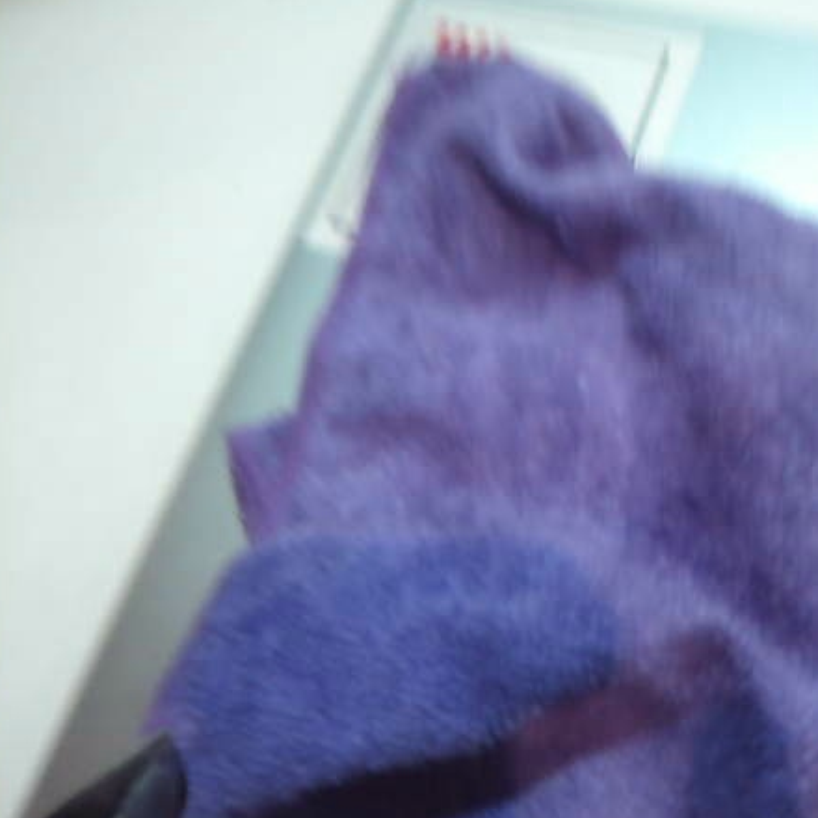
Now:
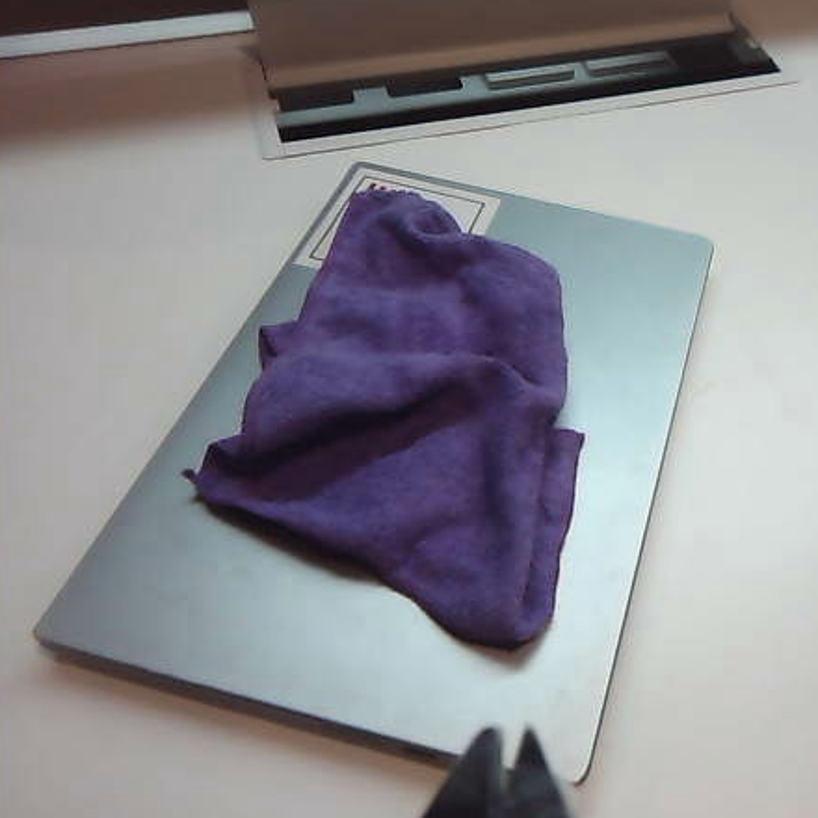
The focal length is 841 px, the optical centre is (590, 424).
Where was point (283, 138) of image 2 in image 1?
out of view
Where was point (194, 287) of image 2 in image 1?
[150, 282]
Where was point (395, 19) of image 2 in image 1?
out of view
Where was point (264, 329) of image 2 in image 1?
[236, 438]
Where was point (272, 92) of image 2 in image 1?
out of view
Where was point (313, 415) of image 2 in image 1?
[282, 788]
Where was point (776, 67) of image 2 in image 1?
out of view
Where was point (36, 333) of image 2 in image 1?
out of view
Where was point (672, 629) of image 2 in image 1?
out of view
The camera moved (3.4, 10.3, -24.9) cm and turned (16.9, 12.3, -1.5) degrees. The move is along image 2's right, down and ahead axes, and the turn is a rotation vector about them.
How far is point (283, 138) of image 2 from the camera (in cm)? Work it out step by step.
In image 1: out of view, so can't triangulate
Depth by eye ≈ 57.1 cm
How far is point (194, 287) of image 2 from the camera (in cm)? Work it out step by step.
In image 1: (150, 282)
Lens distortion: small
Corrected for the turn = (150, 282) rotated by (-16.9, -12.3, 1.5) degrees = (-107, 515)
Disparity in x = -107 − 194 = -301 px
Pixels from centre = -107 − 590 = -697 px
Depth = (focal length × move right − pixels from centre × move ahead) ÷ disparity = (841 × 3.4 − (-697) × (-24.9)) ÷ (-301) = (2859.4 − 17355.3) ÷ (-301) = -14495.9 ÷ (-301) = 48.2 cm
